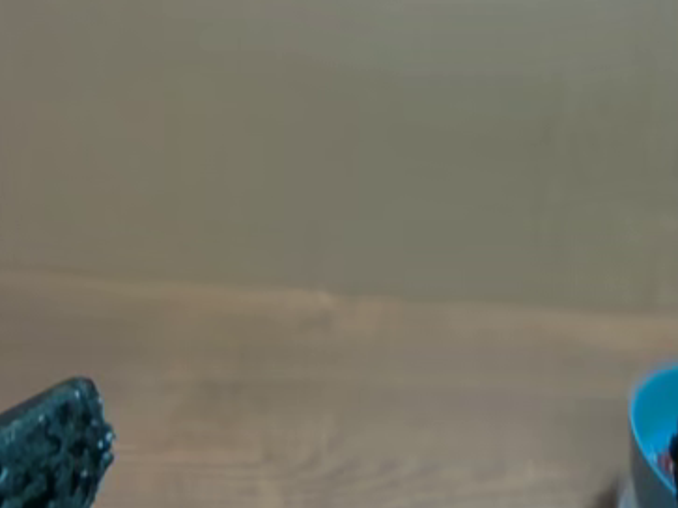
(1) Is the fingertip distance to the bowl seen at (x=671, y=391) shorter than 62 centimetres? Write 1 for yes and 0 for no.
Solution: 1
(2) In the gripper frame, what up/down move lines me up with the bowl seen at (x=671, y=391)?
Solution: down by 23.6 centimetres
